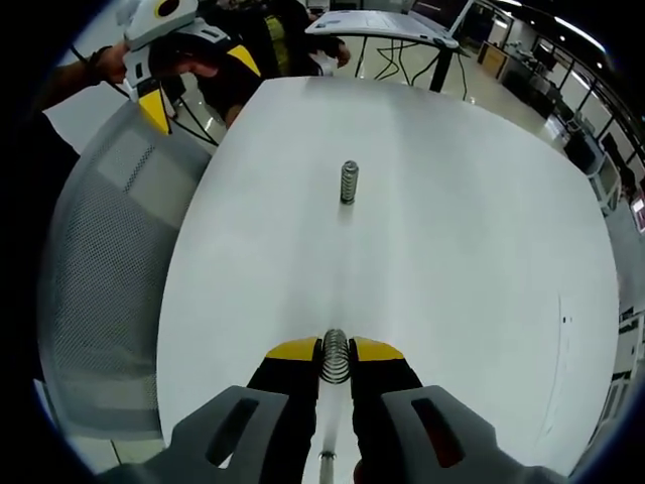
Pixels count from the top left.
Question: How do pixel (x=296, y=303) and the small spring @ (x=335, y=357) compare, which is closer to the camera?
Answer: The small spring @ (x=335, y=357)

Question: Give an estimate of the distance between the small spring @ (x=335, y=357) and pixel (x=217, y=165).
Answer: Approx. 29.1 centimeters

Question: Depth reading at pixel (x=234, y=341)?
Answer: Approx. 18.0 centimeters

